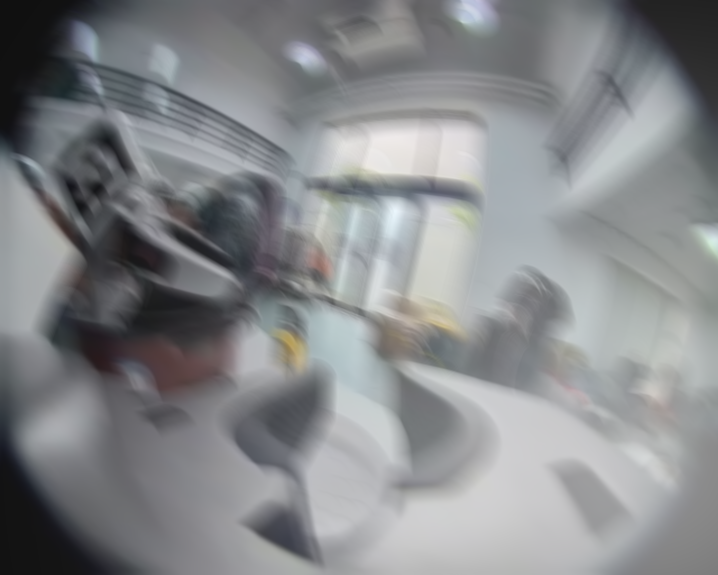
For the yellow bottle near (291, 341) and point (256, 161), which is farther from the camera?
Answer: point (256, 161)
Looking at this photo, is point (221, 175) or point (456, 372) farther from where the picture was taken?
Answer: point (221, 175)
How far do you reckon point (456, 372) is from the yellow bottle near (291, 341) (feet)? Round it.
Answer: 7
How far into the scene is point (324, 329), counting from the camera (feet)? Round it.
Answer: 8
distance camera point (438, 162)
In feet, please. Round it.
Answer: 8
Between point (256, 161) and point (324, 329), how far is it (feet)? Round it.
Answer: 14
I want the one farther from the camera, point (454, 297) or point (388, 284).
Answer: point (388, 284)
